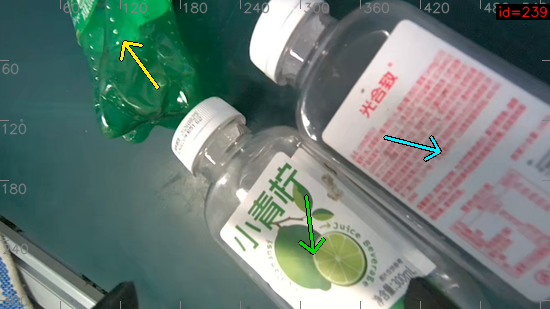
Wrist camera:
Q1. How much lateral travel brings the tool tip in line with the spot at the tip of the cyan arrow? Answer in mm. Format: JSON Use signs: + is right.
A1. {"right_mm": 63}

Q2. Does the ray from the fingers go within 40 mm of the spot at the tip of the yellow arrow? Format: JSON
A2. {"value": false}

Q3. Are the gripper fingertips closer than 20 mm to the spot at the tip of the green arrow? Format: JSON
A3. {"value": false}

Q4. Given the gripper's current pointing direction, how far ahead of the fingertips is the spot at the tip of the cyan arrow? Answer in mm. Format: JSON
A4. {"value_mm": 22}

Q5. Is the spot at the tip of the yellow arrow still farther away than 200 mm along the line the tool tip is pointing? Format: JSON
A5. {"value": false}

